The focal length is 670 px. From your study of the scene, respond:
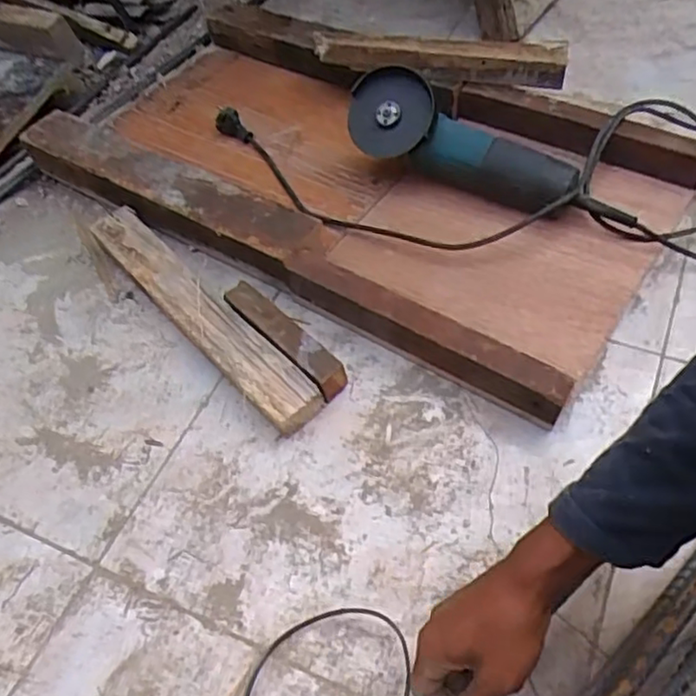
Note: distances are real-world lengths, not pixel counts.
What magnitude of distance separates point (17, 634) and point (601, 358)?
579 millimetres

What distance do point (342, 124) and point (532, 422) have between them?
20.87 inches

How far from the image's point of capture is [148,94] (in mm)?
997

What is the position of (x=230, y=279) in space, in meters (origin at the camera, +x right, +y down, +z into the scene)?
(-0.136, -0.080, 0.774)

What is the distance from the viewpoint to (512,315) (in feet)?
2.255

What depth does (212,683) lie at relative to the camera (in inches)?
20.24

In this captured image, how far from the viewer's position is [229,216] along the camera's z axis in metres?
0.732

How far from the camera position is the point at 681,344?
0.671 m

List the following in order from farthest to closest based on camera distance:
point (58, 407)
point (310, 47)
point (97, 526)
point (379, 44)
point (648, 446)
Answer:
point (310, 47)
point (379, 44)
point (58, 407)
point (97, 526)
point (648, 446)

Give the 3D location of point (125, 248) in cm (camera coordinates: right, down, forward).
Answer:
(-25.6, -11.5, 76.8)

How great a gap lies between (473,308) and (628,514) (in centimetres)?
33.3

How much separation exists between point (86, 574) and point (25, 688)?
0.304 ft

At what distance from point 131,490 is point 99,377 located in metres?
0.143

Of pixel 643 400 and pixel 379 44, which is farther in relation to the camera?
pixel 379 44

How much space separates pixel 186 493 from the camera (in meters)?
0.613

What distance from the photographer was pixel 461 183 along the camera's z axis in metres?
0.778

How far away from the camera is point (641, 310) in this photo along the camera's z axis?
693 mm

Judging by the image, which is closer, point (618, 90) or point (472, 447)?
point (472, 447)

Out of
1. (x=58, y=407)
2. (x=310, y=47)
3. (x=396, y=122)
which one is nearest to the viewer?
(x=58, y=407)

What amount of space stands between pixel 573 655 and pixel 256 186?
62.4 centimetres

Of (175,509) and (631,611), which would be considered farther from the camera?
(175,509)

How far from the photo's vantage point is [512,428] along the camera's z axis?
62.6 centimetres

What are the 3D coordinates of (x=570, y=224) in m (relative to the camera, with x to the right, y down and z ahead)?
(0.251, -0.139, 0.751)
